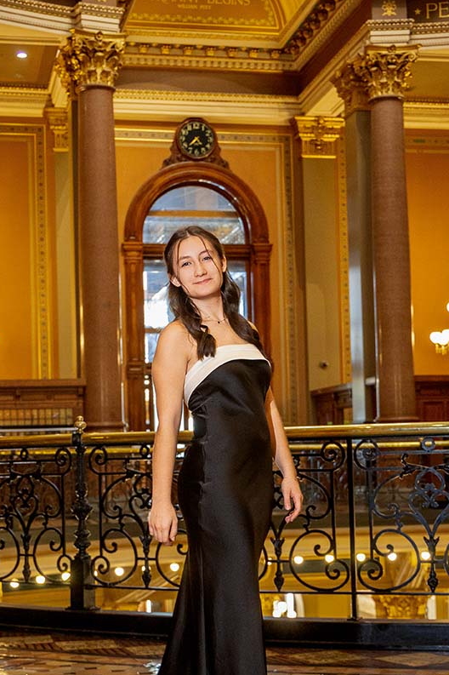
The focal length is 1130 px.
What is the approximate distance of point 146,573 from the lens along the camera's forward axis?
21.7 ft

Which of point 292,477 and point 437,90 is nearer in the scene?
point 292,477

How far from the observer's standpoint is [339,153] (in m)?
18.4

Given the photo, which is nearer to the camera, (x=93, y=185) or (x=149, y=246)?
(x=93, y=185)

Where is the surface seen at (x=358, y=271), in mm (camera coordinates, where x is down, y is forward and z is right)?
(-869, 14947, 1778)

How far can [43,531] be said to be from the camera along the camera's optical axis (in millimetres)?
6872

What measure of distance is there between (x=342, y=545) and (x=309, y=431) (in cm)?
598

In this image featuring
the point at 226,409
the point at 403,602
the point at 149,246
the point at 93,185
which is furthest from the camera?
the point at 149,246

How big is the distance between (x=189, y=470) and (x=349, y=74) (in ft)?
39.8

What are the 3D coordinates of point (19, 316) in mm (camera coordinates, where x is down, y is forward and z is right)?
(-329, 17427, -3166)

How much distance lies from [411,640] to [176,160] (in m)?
12.9

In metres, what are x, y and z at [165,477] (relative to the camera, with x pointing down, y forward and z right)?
(0.45, 3.66, -0.19)

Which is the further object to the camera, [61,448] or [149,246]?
[149,246]

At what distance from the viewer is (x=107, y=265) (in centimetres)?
1338

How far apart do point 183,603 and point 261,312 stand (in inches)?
572

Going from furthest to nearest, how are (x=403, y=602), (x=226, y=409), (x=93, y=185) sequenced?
(x=93, y=185) > (x=403, y=602) > (x=226, y=409)

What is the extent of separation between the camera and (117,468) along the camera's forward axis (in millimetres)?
13066

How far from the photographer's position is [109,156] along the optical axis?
13.7 m

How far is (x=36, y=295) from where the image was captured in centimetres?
1751

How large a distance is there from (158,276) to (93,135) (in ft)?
15.7

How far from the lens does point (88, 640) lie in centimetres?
651

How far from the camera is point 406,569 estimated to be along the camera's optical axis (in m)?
9.62

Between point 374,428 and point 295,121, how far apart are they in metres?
12.5
